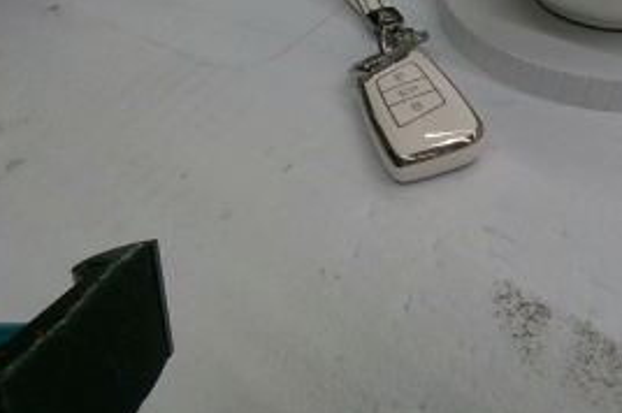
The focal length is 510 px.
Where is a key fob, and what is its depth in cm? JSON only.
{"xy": [423, 119], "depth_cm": 19.6}
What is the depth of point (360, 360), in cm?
15.6
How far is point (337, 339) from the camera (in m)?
0.161
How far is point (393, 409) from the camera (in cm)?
14.6
